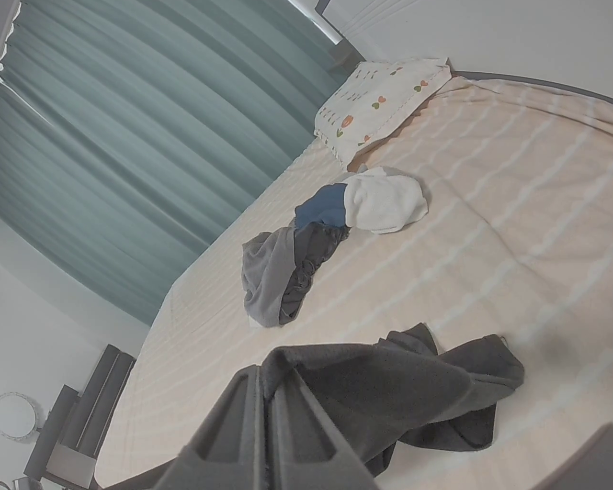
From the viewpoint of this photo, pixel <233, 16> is 1075 mm away.
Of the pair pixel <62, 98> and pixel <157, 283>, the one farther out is pixel <157, 283>.
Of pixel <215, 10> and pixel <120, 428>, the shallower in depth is pixel <120, 428>.
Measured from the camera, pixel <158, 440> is 543 mm away.
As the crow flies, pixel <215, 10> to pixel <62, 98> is 1306 mm.
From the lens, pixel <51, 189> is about 1473 mm away.
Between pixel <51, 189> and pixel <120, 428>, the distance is 2131 mm.
